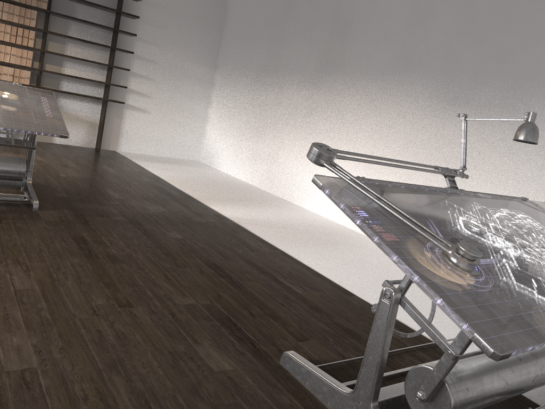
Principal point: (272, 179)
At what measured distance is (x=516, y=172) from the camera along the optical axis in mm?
4006

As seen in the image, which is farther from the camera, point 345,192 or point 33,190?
point 33,190

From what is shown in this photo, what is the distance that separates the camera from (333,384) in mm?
1896

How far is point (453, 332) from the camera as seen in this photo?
2997 mm

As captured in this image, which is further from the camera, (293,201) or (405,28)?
(293,201)

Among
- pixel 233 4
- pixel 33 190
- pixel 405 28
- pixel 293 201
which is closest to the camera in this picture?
pixel 33 190

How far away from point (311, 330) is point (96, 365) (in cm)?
116

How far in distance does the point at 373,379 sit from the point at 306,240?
9.17 ft

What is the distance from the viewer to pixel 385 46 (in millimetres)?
5298

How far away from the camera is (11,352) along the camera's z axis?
1.85m

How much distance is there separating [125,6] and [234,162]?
2975 millimetres

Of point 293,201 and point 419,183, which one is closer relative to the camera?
point 419,183

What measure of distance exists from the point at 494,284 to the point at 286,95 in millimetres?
5365

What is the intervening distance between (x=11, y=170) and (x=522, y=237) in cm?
359

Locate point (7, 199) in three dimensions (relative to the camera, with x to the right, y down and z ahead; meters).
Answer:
(-2.04, 0.15, 3.62)

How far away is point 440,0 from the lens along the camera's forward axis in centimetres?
476

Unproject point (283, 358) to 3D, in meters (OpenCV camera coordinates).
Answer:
(0.05, 0.82, 2.16)

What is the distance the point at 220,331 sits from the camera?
2369 mm

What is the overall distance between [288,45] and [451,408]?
587 centimetres

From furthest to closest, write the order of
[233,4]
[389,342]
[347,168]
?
1. [233,4]
2. [347,168]
3. [389,342]

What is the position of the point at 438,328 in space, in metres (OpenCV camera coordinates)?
(1.06, 0.95, 3.01)

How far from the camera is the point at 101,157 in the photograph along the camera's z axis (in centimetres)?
684

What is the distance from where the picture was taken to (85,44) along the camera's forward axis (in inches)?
284
